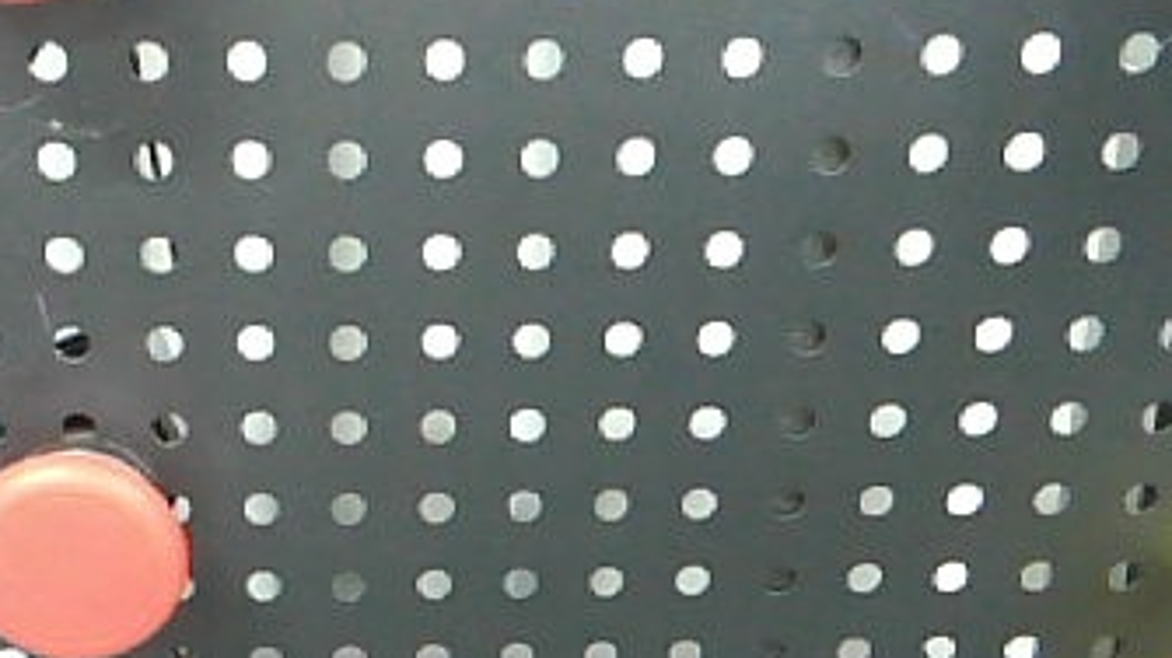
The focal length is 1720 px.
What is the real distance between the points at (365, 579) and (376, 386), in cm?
3.8
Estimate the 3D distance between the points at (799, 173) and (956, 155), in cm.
2.6
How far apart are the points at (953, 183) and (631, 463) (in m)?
0.07
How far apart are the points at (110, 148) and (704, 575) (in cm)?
13.0
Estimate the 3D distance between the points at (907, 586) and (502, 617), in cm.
7.6
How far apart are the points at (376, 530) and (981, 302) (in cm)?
11.2
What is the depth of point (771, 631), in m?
0.32
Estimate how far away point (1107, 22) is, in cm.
27.5
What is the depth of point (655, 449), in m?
0.30
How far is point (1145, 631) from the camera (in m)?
0.33
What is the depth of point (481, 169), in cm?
28.3
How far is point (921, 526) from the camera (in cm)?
31.4
